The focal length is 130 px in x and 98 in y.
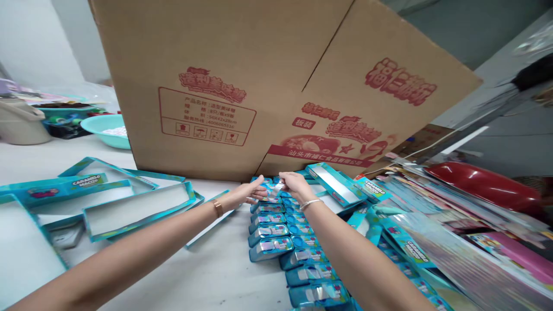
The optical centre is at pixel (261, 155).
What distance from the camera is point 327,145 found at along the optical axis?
1.698 ft

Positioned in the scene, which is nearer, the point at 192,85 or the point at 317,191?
the point at 192,85

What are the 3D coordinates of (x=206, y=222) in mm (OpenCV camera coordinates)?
(-107, 175, 264)

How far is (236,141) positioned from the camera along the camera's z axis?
0.440 m

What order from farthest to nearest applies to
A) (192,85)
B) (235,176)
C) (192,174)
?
(235,176) → (192,174) → (192,85)

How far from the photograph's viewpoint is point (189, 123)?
0.378m

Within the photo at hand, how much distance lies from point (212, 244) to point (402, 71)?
77.2 centimetres

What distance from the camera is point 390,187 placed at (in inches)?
28.22

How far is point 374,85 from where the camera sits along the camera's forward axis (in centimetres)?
36.8

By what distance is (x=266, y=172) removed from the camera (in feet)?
1.852

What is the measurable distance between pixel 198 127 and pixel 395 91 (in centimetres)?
58.4

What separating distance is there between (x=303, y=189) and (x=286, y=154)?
217 millimetres

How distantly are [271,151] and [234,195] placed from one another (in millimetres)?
255

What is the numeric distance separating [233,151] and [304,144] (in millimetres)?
256

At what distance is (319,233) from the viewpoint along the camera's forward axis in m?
0.256

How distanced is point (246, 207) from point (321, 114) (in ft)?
1.602

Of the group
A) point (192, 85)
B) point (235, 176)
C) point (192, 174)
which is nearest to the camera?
point (192, 85)

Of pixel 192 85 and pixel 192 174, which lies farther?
pixel 192 174

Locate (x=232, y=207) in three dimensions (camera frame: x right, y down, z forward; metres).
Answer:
(-0.068, 0.161, 0.312)

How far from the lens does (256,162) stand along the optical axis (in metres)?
0.534

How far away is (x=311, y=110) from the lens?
0.396 m

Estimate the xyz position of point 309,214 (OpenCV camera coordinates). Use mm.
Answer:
(102, 168, 288)
